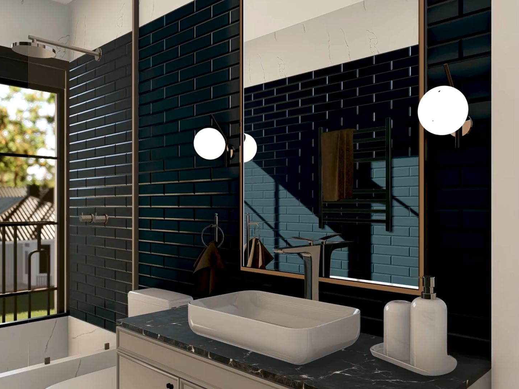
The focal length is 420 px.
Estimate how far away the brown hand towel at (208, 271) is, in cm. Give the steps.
Edges: (215, 242), (198, 293)
Physical span: about 28.4 cm
Span in pixels = sqrt((215 - 198)^2 + (293 - 242)^2) = 54 px
Depth = focal length * physical span / span in pixels = 420 * 28.4 / 54 = 220.9 cm
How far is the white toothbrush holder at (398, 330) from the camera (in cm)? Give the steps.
Edges: (397, 300), (396, 359)
Physical span: about 18.6 cm
Span in pixels = sqrt((397 - 396)^2 + (359 - 300)^2) = 59 px
Depth = focal length * physical span / span in pixels = 420 * 18.6 / 59 = 132.4 cm
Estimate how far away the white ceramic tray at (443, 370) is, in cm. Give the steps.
Edges: (369, 350), (456, 365)
Physical span: about 26.8 cm
Span in pixels = sqrt((456 - 369)^2 + (365 - 350)^2) = 88 px
Depth = focal length * physical span / span in pixels = 420 * 26.8 / 88 = 127.9 cm
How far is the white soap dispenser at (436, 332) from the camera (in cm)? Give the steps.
Edges: (422, 276), (440, 375)
Physical span: about 29.4 cm
Span in pixels = sqrt((440 - 422)^2 + (375 - 276)^2) = 101 px
Depth = focal length * physical span / span in pixels = 420 * 29.4 / 101 = 122.3 cm
